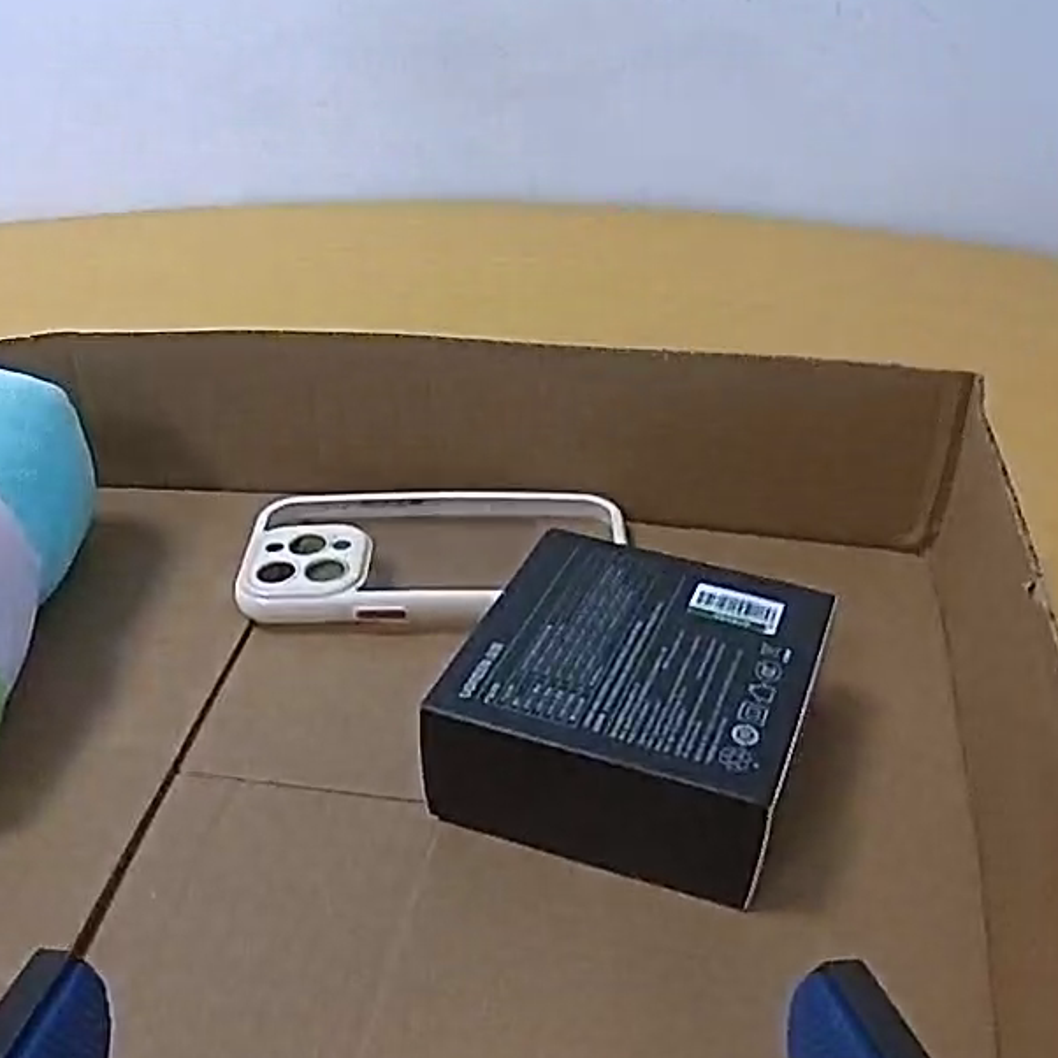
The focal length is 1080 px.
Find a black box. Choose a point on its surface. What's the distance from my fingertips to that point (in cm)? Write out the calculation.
Where the fingertips would meet: pixel (451, 967), depth ≈ 12.9 cm
Black box: pixel (617, 717), depth ≈ 28.7 cm
Forward = object depth - fingertip depth = 28.7 - 12.9 = 15.8 cm
Right of the fingertips ≈ 4.6 cm
Down from the fingertips ≈ -2.3 cm
Total distance = √(forward² + right² + down²) = √(15.8² + 4.6² + (-2.3)²) = 16.6 cm
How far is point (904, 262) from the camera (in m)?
0.735
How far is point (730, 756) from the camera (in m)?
0.274
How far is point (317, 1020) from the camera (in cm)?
27.2
